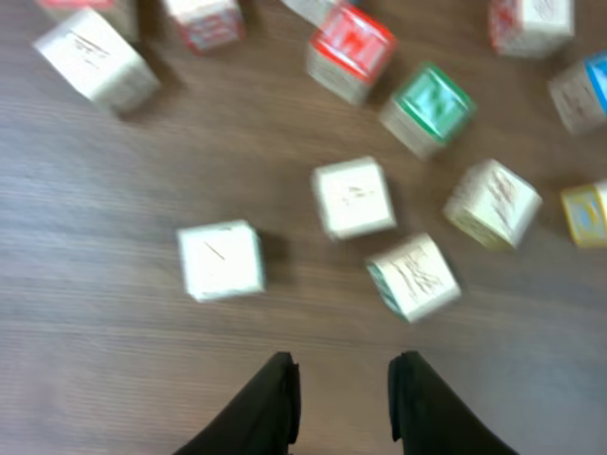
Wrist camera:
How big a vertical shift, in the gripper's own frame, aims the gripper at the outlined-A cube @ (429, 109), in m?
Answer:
up 0.035
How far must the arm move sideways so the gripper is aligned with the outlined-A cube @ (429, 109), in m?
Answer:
right 0.040
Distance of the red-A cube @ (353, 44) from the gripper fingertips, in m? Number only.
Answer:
0.161
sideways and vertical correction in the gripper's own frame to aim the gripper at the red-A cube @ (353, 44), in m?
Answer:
right 0.002 / up 0.065
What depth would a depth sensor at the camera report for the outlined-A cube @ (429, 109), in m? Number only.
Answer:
0.204
